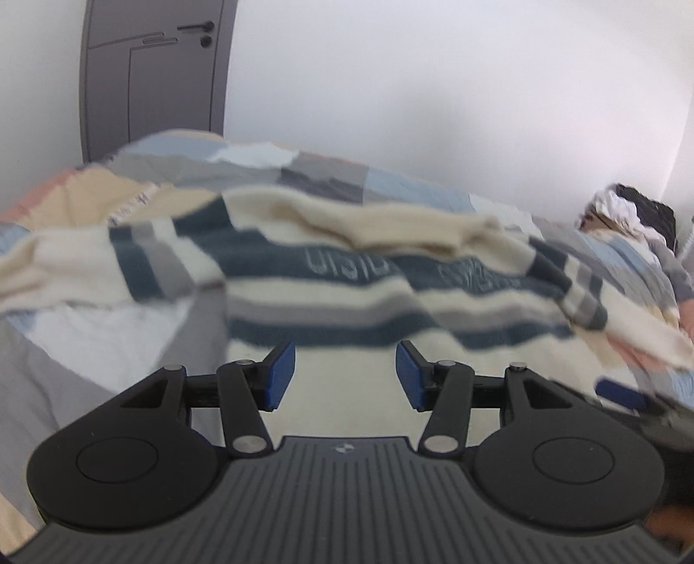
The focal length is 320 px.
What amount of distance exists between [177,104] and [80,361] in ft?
4.160

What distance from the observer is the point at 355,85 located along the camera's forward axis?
3.455 ft

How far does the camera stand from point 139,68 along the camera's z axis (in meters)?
0.994

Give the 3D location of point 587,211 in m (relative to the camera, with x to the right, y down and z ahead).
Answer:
(1.121, -0.318, 1.201)

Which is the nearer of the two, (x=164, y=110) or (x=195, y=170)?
(x=195, y=170)

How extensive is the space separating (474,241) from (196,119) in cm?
119.7

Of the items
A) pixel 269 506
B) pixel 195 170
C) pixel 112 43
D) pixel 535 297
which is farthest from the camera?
pixel 112 43

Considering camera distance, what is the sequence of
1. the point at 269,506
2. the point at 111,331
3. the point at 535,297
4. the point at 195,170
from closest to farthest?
the point at 269,506, the point at 111,331, the point at 535,297, the point at 195,170

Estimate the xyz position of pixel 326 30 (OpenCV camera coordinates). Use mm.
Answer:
(-67, -890, 930)

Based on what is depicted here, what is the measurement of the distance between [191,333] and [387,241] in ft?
0.907

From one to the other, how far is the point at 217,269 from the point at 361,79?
101.3 centimetres

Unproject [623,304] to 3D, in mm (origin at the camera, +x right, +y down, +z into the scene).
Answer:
(500, 44, 437)

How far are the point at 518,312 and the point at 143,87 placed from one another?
1546 millimetres

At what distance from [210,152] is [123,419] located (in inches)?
30.52

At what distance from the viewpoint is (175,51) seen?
3.160ft

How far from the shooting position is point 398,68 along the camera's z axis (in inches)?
39.49

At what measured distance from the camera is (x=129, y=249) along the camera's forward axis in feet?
1.067

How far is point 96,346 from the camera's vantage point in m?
0.250

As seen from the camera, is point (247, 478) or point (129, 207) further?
point (129, 207)

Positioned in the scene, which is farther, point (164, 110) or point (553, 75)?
point (164, 110)

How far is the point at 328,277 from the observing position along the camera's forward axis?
382 millimetres

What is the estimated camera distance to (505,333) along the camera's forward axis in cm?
33.3

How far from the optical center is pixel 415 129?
1132mm
